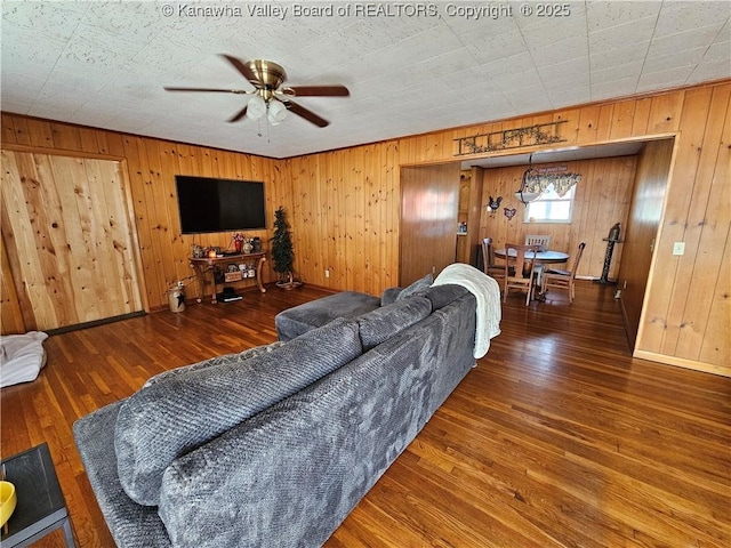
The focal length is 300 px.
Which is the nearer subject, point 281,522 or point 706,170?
point 281,522

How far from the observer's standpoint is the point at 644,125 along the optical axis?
2619 millimetres

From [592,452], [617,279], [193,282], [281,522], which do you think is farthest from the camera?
[617,279]

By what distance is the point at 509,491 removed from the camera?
1.52 meters

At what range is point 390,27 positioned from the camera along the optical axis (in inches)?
66.5

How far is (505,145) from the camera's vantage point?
333 cm

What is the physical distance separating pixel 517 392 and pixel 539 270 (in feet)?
9.53

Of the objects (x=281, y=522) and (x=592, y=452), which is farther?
(x=592, y=452)

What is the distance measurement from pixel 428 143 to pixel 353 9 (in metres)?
2.50

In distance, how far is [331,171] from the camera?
492 cm

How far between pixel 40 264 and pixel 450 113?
15.7ft

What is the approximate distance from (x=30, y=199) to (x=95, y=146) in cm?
87

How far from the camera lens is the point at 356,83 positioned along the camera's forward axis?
7.74 feet

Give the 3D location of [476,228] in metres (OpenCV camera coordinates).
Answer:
(2.75, -1.11, 7.41)

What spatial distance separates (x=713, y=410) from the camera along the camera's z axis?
2104mm

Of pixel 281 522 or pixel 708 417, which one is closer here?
pixel 281 522

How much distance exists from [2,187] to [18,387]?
2.14 meters

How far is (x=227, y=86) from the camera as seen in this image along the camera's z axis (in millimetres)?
2436

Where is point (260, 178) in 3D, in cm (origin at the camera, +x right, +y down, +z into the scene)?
(-184, -168, 530)

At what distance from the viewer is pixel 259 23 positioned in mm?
1633

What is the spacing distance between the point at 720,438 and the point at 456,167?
4.76m

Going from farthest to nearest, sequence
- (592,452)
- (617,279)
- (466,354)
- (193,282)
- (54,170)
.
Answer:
(617,279) > (193,282) > (54,170) > (466,354) > (592,452)

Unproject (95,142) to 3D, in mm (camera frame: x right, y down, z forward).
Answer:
(-3173, -1550, 3529)
